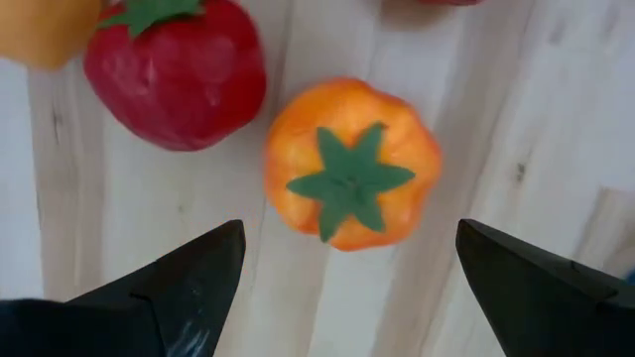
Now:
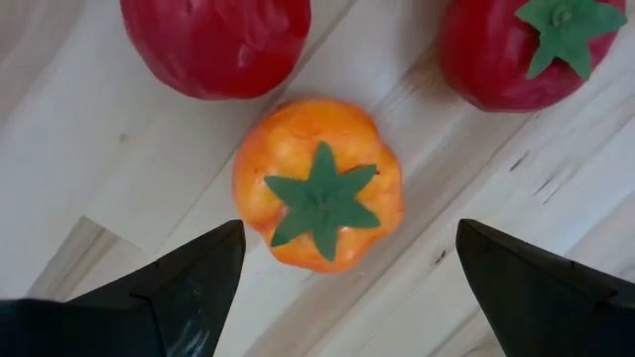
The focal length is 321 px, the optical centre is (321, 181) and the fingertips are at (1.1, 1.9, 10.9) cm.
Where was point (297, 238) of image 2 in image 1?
[342, 224]
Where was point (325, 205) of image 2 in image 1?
[354, 182]
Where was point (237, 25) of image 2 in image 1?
[190, 73]
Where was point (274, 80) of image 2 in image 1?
[257, 97]
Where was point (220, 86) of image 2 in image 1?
[211, 129]
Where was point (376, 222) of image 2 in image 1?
[409, 174]
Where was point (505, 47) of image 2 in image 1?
out of view
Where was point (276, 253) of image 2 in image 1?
[335, 245]
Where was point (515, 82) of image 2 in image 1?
out of view
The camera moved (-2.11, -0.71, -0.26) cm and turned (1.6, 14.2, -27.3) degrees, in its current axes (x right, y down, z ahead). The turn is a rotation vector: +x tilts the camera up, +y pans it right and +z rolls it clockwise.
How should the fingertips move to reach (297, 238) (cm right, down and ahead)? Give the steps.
Same point in image 1: (342, 224)
Lens distortion: small
With the camera's turn undone = (342, 224) rotated by (-1.6, -14.2, 27.3) degrees = (240, 220)
Disparity in x = 240 - 297 = -57 px
Pixels from centre = 240 - 321 = -81 px
Depth = (focal length * move right - pixels from centre * move ahead) / disparity = (321 * (-2.11) - (-81) * (-0.26)) / (-57) = (-677.31 - 21.06) / (-57) = -698.37 / (-57) = 12.3 cm
Right of the camera = (x - centre x) * depth / focal length = (297 - 321) * 12.3 / 321 = -0.9 cm
Down from the camera = (y - centre y) * depth / focal length = (238 - 181) * 12.3 / 321 = 2.2 cm
From the fingertips = (right, down, depth) - fingertips = (-0.9, 2.2, 12.3) - (1.1, 1.9, 10.9) = (-2.0, 0.3, 1.4) cm
Between the fingers? maybe
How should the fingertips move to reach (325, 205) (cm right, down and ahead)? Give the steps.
Same point in image 1: (354, 182)
Lens distortion: small
With the camera's turn undone = (354, 182) rotated by (-1.6, -14.2, 27.3) degrees = (271, 187)
Disparity in x = 271 - 325 = -54 px
Pixels from centre = 271 - 321 = -50 px
Depth = (focal length * move right - pixels from centre * move ahead) / disparity = (321 * (-2.11) - (-50) * (-0.26)) / (-54) = (-677.31 - 13) / (-54) = -690.31 / (-54) = 12.8 cm
Right of the camera = (x - centre x) * depth / focal length = (325 - 321) * 12.8 / 321 = 0.2 cm
Down from the camera = (y - centre y) * depth / focal length = (205 - 181) * 12.8 / 321 = 1.0 cm
From the fingertips = (right, down, depth) - fingertips = (0.2, 1.0, 12.8) - (1.1, 1.9, 10.9) = (-0.9, -0.9, 1.9) cm
Between the fingers? no
